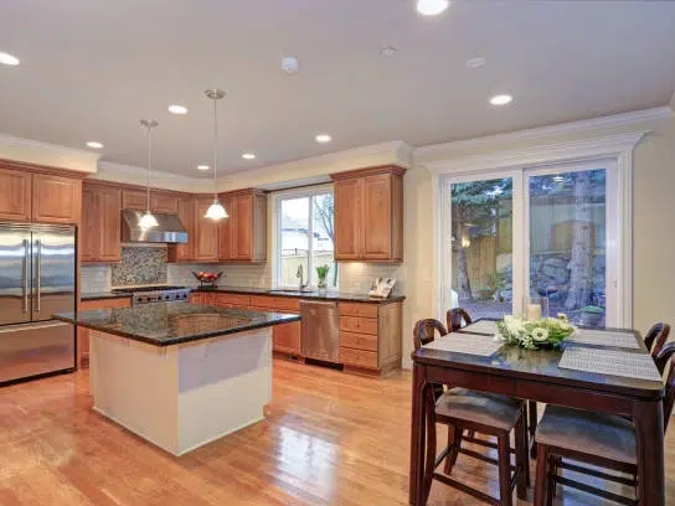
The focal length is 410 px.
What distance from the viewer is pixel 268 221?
6.36m

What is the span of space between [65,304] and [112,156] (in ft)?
6.22

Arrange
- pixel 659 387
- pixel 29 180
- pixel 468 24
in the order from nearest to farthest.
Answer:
1. pixel 659 387
2. pixel 468 24
3. pixel 29 180

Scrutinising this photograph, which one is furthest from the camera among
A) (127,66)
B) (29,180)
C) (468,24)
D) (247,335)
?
(29,180)

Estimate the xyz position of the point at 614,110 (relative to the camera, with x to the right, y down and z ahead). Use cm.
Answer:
(241, -124, 358)

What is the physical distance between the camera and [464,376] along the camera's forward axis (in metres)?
2.09

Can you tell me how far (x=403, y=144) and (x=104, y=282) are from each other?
4.49 m

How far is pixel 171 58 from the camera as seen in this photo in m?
2.60

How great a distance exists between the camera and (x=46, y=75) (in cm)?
282

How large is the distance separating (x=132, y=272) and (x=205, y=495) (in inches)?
177

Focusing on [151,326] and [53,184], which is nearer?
[151,326]

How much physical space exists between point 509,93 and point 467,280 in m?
2.17

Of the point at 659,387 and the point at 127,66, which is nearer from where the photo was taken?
the point at 659,387

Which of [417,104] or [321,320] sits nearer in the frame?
[417,104]

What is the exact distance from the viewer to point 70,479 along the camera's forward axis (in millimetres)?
2495

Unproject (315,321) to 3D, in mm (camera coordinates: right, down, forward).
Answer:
(-272, 856, 5047)

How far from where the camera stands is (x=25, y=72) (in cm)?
278

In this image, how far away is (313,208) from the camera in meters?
6.02

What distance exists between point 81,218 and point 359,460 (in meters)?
4.36

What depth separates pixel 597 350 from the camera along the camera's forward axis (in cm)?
234

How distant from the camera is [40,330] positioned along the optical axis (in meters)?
4.45

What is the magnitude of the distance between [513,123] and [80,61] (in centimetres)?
359

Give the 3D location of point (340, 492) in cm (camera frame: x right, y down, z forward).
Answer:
(2, 140, 238)
